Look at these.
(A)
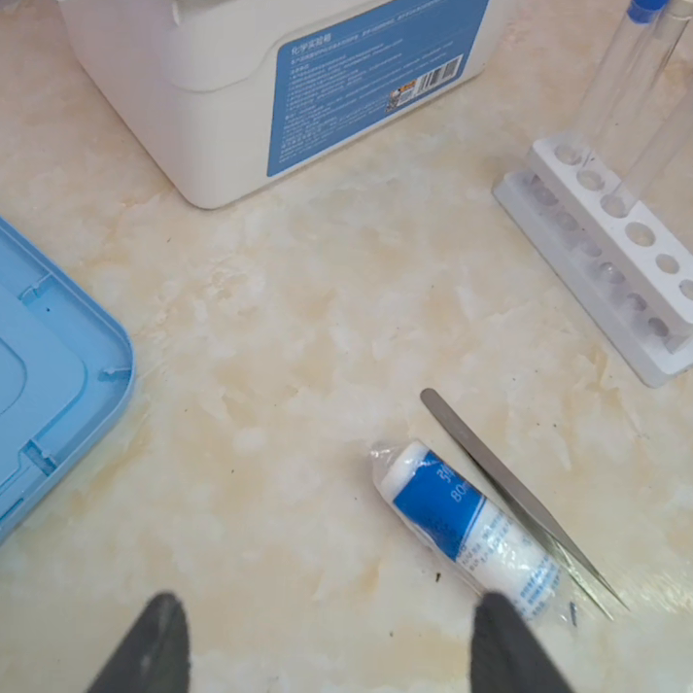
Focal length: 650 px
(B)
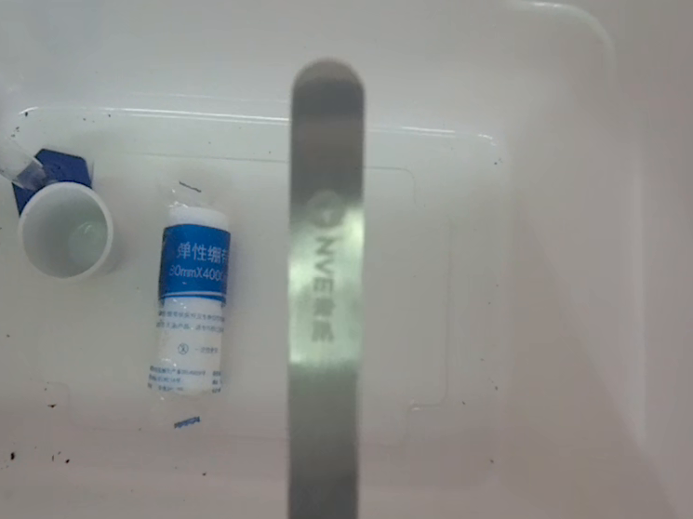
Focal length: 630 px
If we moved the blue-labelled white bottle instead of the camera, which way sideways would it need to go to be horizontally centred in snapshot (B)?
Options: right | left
right
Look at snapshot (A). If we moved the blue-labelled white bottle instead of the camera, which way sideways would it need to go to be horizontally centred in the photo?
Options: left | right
left
